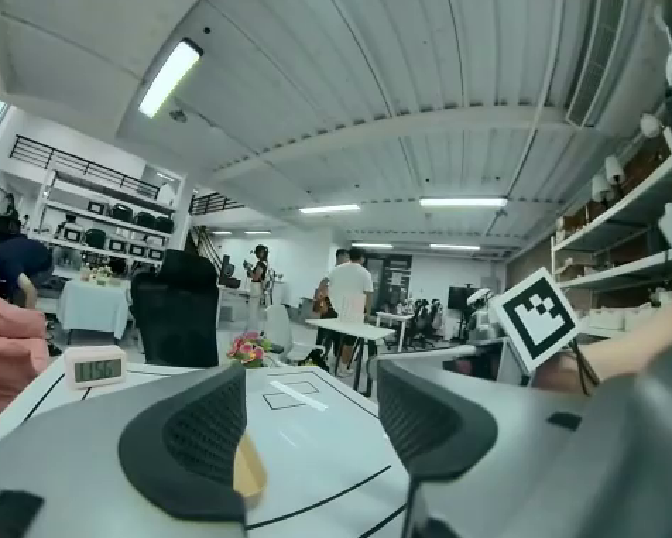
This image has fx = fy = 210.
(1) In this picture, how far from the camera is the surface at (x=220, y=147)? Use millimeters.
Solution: 2633
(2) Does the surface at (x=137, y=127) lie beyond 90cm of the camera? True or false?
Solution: true
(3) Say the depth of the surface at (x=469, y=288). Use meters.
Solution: 4.817
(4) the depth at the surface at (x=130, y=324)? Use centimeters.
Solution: 193.1
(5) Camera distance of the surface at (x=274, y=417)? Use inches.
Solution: 15.6
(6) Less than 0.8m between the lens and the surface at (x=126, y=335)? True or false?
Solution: false
